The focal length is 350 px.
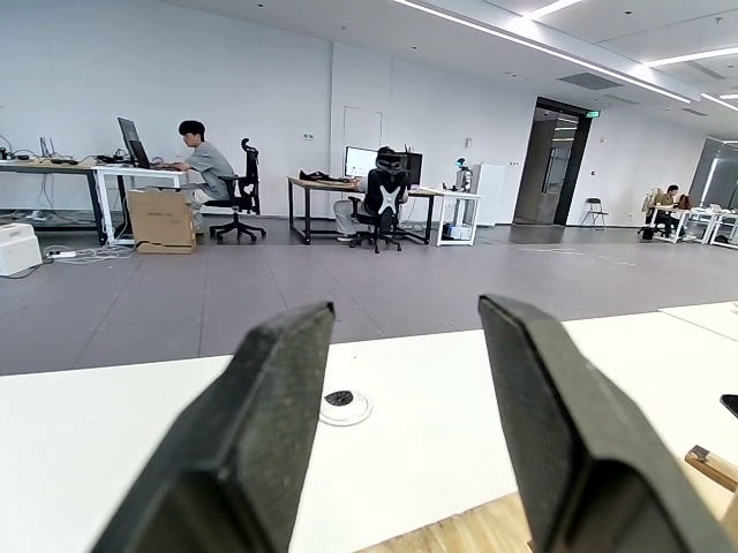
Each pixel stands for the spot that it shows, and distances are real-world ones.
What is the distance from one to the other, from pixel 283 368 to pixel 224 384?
11mm

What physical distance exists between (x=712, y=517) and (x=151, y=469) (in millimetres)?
80

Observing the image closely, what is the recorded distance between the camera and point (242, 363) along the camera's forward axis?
2.55 inches

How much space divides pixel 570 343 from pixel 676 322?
3.051 feet

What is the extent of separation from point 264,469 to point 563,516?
5.3cm

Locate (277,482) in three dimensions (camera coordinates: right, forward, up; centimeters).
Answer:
(-1.9, 6.4, -3.5)

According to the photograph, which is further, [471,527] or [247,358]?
[471,527]

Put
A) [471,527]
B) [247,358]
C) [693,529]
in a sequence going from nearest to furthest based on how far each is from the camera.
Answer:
1. [693,529]
2. [247,358]
3. [471,527]

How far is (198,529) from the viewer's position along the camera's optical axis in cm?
5.3

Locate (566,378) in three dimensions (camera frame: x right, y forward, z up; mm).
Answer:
(32, 62, -15)

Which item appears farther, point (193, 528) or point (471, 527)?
point (471, 527)

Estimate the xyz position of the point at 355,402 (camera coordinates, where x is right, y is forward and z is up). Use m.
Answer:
(-0.032, 0.408, -0.126)

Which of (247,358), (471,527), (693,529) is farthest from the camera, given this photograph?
(471,527)

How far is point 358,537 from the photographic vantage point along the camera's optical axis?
0.253 m

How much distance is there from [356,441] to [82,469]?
23.2cm

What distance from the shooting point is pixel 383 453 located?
0.341 meters

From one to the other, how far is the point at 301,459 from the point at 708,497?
362 millimetres

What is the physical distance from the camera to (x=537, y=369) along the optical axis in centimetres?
6.4

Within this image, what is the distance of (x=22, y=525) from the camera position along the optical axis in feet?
0.775

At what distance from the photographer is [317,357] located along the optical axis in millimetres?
87

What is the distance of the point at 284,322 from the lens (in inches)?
2.95

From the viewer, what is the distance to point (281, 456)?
0.066 metres

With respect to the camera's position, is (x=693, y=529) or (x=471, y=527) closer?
(x=693, y=529)
